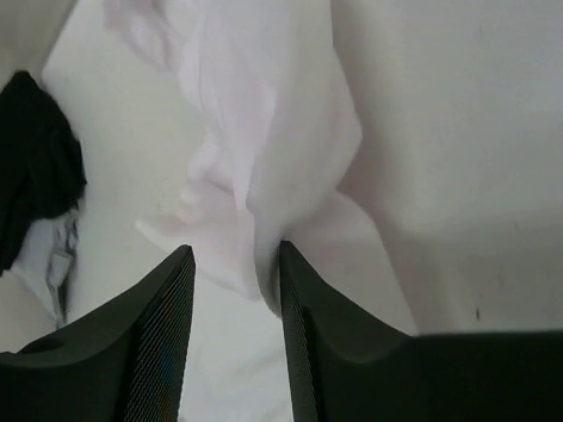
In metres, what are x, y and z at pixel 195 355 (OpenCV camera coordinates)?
(-0.060, 0.100, 0.324)

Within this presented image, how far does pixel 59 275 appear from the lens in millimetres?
526

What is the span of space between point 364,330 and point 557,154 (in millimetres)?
84

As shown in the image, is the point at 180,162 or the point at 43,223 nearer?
the point at 180,162

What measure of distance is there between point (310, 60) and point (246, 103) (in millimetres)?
26

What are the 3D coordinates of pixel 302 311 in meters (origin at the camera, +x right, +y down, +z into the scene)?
(0.004, 0.020, 0.097)

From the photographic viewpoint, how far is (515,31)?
0.131 m

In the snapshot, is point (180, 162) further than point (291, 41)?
Yes

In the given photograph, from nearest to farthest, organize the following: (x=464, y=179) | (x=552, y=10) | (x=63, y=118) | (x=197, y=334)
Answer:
(x=552, y=10) → (x=464, y=179) → (x=197, y=334) → (x=63, y=118)

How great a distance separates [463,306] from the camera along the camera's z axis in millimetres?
159

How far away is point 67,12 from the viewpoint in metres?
0.424

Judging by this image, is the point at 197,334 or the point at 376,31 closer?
the point at 376,31

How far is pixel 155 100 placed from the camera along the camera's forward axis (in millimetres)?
309

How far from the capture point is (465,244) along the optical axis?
0.154 metres

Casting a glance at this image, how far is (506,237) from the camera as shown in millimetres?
144

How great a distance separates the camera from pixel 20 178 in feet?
1.491

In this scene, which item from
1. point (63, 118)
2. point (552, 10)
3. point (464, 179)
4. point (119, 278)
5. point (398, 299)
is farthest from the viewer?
point (63, 118)

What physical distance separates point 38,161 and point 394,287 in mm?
393

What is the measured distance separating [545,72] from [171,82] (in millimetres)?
216

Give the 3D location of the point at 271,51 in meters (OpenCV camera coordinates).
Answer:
(-0.004, -0.054, 0.158)

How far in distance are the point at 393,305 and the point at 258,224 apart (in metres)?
0.059

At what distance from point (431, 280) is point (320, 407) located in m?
0.102

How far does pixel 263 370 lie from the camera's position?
10.21 inches
